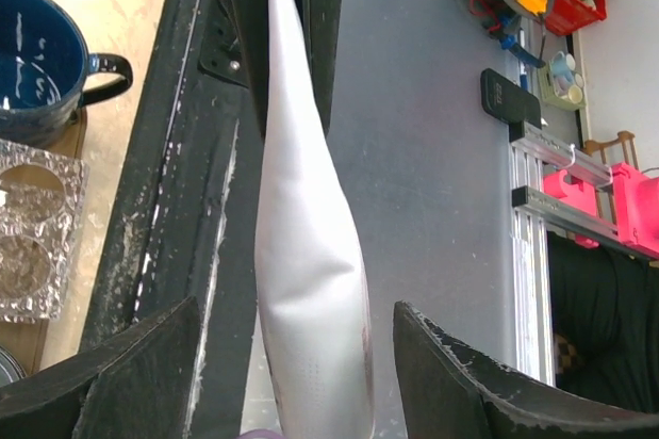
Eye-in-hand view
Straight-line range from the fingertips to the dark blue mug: 0.331 m.
